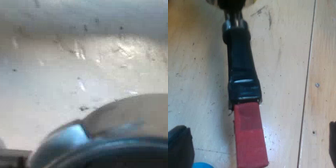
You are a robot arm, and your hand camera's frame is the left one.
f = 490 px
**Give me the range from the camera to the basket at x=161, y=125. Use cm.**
About 10.9 cm.

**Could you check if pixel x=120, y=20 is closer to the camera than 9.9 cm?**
No.

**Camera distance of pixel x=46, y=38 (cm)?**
About 24.7 cm.

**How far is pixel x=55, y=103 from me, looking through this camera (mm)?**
About 258 mm.

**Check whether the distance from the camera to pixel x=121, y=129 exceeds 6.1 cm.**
Yes.

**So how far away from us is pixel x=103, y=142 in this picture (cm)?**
About 10.5 cm.

